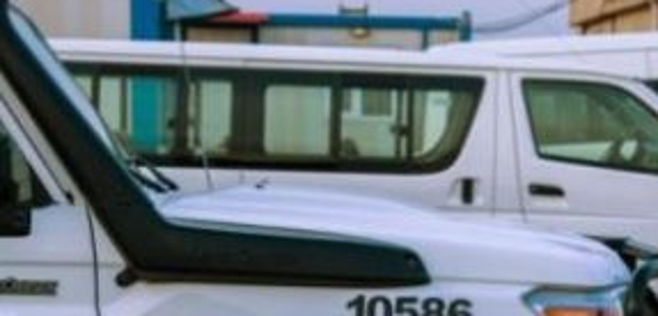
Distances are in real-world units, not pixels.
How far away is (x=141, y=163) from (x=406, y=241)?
1275mm

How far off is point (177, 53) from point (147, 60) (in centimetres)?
17

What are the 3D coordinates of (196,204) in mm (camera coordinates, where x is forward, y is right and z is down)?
(4152, -370, 130)

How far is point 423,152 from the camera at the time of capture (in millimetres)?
8475

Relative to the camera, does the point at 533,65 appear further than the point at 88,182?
Yes

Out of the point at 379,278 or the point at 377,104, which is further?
the point at 377,104

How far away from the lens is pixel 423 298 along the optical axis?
12.5ft

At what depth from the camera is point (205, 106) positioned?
8.55 m

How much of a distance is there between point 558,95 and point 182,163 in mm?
2243

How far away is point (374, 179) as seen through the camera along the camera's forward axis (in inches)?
335

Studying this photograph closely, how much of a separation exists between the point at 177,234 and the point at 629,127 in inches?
212

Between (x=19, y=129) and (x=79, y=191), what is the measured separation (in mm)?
220

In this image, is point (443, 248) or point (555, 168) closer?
point (443, 248)

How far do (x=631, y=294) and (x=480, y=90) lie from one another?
4.54 meters

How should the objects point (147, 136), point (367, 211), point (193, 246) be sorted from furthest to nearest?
point (147, 136)
point (367, 211)
point (193, 246)

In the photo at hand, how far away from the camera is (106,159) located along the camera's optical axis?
379 cm

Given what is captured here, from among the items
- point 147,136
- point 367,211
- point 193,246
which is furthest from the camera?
point 147,136

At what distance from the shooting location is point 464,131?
8.53m

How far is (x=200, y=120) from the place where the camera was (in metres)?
8.49

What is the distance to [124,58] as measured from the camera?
855cm

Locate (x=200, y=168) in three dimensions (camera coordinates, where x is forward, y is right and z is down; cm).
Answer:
(831, -72, 6)

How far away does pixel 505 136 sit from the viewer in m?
8.52

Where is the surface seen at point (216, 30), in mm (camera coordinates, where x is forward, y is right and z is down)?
(23431, -1786, -2036)
